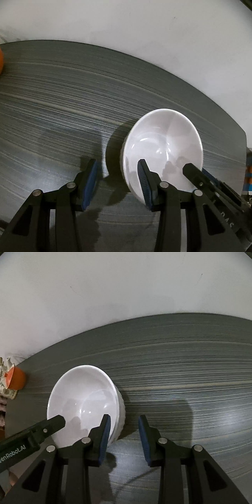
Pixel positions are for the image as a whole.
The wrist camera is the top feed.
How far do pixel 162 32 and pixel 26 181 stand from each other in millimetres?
319

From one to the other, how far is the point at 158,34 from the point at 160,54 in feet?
0.15

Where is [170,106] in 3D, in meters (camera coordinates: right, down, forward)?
(0.085, -0.037, 0.214)

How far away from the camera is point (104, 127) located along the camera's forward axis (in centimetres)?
16.7

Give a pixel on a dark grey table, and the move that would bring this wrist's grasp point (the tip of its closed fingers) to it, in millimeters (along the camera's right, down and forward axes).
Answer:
[50, 116], offset (-99, -55, 18)

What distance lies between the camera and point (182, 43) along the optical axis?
0.16m

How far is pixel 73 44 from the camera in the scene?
0.614 feet

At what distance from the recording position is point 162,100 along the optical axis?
211 millimetres

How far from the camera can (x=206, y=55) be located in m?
0.17

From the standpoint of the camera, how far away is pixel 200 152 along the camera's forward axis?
0.14 metres

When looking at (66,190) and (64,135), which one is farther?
(64,135)

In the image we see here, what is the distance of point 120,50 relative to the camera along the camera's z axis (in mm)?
209

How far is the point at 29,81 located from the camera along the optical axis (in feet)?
0.48

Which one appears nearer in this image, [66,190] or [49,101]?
[66,190]

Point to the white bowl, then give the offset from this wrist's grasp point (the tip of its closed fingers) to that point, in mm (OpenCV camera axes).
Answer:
[161, 140], offset (61, -19, 44)

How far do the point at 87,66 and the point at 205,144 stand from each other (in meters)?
0.29

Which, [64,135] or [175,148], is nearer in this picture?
[64,135]

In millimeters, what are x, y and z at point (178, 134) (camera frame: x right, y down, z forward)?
(76, 12, 160)

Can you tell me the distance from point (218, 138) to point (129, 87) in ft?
0.89
